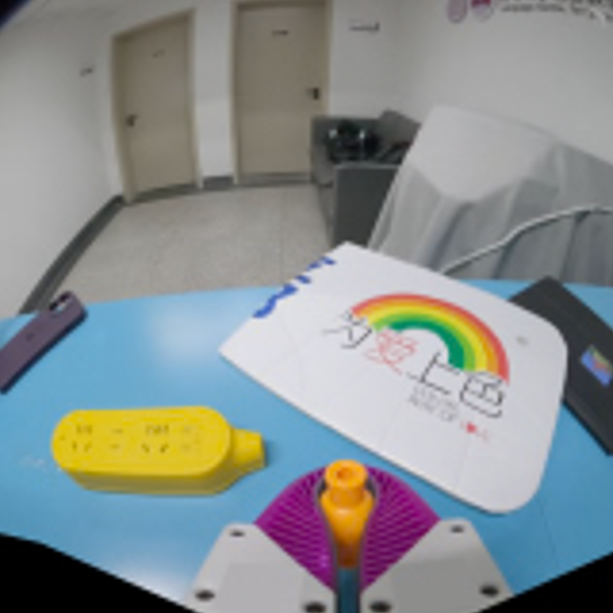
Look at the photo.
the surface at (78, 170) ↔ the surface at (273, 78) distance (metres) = 2.0
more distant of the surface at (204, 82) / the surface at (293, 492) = surface at (204, 82)
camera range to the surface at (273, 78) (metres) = 2.7
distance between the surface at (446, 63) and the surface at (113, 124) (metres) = 3.1
